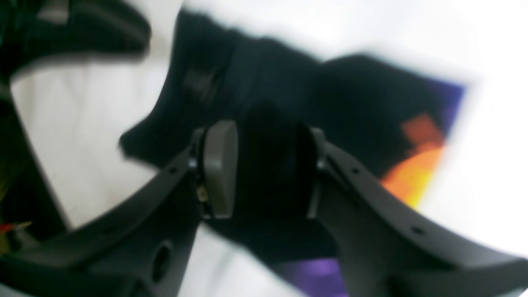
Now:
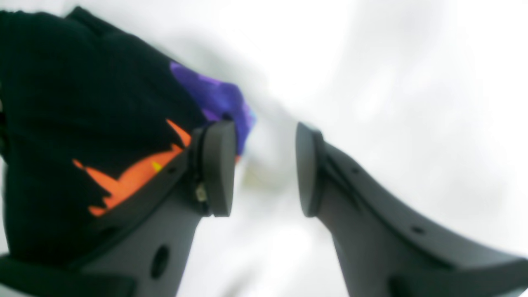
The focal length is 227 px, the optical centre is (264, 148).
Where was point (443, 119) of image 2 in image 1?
out of view
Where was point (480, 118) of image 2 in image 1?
out of view
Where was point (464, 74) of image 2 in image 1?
out of view
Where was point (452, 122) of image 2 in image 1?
out of view
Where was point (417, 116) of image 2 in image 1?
out of view
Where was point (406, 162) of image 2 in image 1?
out of view
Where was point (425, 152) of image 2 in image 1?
out of view
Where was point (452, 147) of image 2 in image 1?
out of view
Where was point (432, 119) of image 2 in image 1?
out of view
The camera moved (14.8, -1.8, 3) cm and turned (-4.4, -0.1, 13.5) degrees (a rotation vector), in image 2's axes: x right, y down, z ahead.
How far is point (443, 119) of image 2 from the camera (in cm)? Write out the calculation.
Same point in image 1: out of view, so can't triangulate
Depth by eye ≈ 13.8 cm
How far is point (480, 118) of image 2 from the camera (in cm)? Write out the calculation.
Same point in image 1: out of view, so can't triangulate
Depth by eye ≈ 13.6 cm
